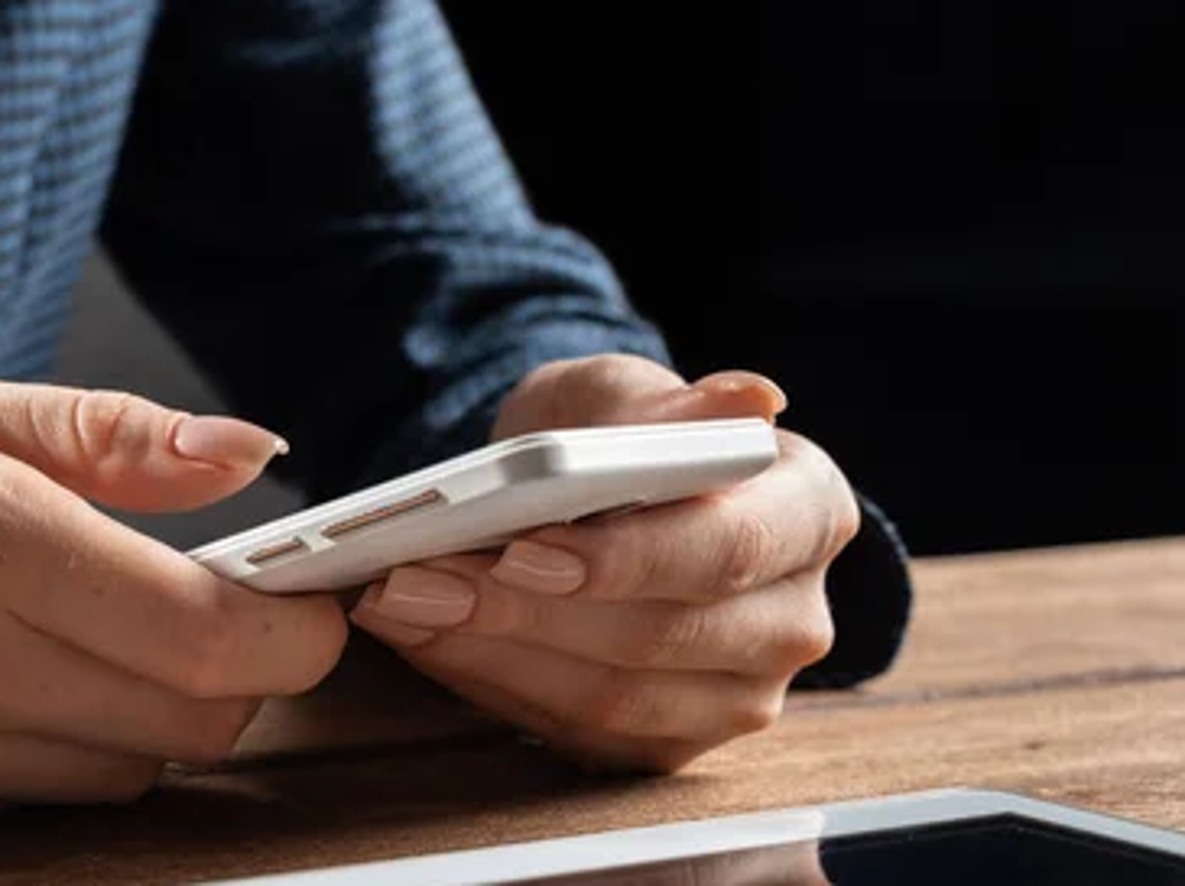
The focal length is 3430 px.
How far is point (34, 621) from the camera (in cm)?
62.7
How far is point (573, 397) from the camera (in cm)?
83.3
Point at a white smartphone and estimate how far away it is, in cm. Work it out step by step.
Location: (488, 498)
Opposite edges: (202, 563), (767, 433)
Size in the image = √((767 - 202)² + (563 - 433)²) = 580 px
Physical size ≈ 10.3 cm
Depth = focal length · physical size / size in the image = 3430 · 10.3 / 580 = 60.9 cm
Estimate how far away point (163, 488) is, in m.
0.647
